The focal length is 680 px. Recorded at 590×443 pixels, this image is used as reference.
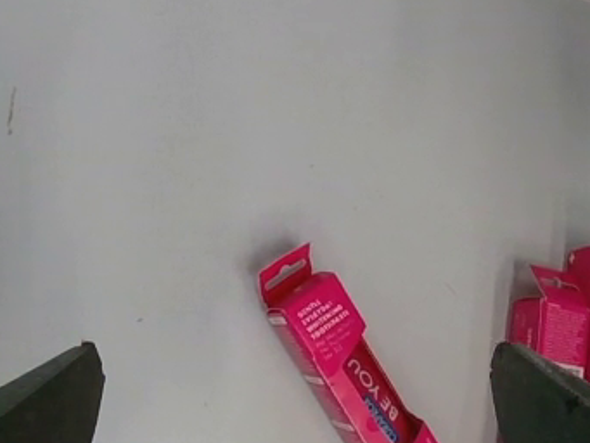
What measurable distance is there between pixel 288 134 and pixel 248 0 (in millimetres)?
80

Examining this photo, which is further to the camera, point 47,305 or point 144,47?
point 144,47

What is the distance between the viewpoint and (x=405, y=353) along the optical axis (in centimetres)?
40.0

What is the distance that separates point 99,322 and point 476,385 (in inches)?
9.05

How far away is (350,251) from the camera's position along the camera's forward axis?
15.66 inches

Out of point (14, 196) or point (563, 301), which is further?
point (563, 301)

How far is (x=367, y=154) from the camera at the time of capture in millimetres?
412

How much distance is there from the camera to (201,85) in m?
0.383

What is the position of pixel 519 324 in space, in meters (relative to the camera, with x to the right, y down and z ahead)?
(0.141, 0.065, 0.418)

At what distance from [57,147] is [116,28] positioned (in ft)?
0.241

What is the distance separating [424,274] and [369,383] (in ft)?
0.275

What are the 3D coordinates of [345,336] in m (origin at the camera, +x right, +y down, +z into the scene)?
(0.026, 0.061, 0.352)

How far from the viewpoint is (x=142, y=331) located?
0.349 m

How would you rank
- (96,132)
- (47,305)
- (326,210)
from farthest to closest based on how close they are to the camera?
1. (326,210)
2. (96,132)
3. (47,305)

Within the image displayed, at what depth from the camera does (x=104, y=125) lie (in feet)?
1.183

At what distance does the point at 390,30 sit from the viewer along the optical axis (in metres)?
0.432

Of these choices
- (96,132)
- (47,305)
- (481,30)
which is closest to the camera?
(47,305)

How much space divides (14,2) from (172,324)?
0.184 m

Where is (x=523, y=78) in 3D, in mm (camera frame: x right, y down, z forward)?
(154, -96, 463)

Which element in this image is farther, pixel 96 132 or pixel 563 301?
pixel 563 301

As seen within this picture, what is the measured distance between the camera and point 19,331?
1.079ft

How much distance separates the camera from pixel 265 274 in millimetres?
362

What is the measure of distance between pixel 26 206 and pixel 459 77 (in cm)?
27.6
